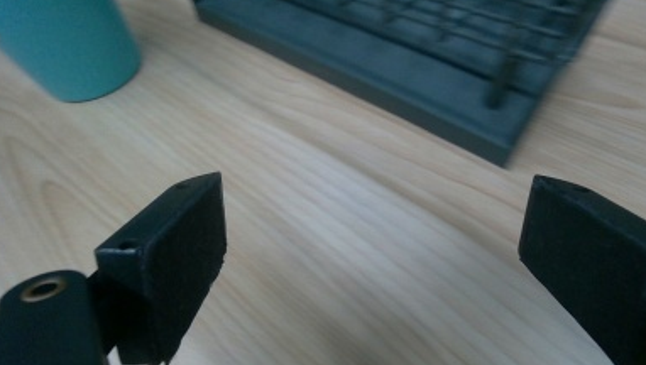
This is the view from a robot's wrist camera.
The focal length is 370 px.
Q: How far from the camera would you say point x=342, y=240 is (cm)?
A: 15.8 cm
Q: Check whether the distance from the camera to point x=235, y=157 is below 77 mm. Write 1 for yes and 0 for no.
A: 0
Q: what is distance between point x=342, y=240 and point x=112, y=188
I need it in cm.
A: 11.9 cm
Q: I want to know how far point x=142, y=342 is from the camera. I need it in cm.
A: 6.5 cm
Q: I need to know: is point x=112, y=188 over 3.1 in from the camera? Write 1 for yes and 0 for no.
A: 1
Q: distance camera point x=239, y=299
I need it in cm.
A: 14.8 cm
